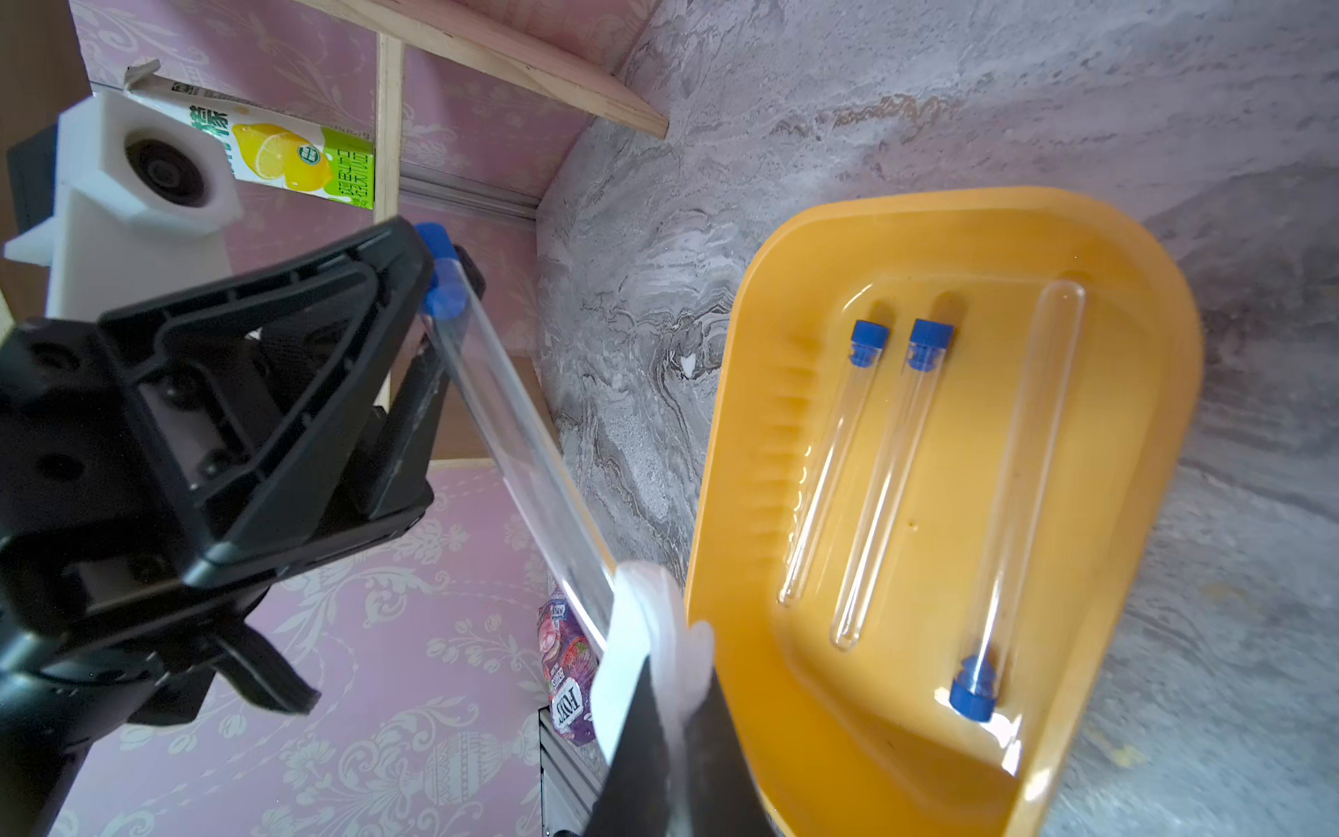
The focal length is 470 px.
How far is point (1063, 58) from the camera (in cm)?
17.7
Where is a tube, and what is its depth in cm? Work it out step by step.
Pixel: (973, 692)
Opposite edges: (969, 719), (1066, 281)
Apparent size = √((1066 - 969)² + (719 - 281)²) = 449 px
Actual size ≈ 16.1 cm
Distance = focal length × actual size / apparent size = 470 × 16.1 / 449 = 16.9 cm
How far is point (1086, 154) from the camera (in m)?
0.172
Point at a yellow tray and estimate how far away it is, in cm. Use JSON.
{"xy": [867, 759], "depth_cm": 22.9}
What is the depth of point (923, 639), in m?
0.215
